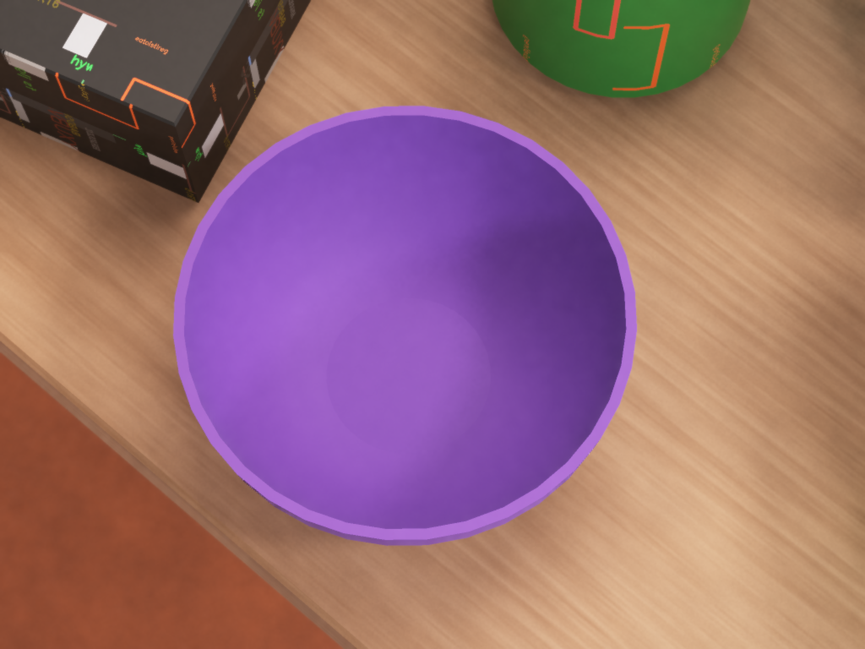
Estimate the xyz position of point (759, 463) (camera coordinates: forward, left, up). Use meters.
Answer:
(0.566, -0.099, -0.042)

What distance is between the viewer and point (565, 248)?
55.7 cm

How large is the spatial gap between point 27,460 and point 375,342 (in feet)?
3.261

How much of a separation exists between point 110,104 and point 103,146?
0.038 m

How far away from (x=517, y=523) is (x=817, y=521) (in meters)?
0.090

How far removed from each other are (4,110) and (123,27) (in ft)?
0.216

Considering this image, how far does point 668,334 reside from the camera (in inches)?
22.88

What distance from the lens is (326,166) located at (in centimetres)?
55.8

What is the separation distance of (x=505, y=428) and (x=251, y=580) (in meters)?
0.945

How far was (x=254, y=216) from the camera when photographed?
0.553 metres

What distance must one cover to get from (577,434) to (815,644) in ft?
0.312

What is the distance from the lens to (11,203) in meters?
0.598

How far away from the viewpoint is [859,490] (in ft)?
1.848

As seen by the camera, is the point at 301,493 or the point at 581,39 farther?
the point at 581,39

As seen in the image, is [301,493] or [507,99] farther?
[507,99]

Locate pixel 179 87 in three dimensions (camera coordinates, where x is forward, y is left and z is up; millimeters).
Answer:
(549, 75, 70)

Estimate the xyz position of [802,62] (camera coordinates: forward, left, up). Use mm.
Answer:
(614, -122, 86)

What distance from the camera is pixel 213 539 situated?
1491 millimetres

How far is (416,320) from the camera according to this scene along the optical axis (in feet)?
1.899

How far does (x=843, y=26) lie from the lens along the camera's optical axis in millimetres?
618

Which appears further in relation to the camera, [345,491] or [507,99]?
[507,99]
